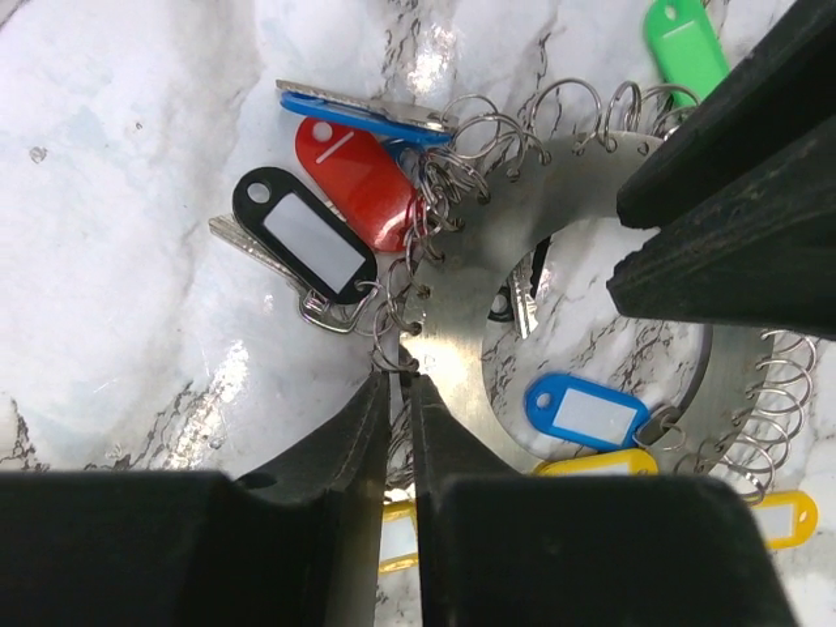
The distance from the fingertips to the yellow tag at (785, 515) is 17 cm.
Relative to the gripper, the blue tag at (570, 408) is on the right.
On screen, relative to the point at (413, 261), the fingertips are lower.
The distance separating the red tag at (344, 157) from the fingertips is 7 cm.
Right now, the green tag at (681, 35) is 15 cm from the gripper tips.
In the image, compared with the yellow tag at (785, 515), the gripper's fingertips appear higher.
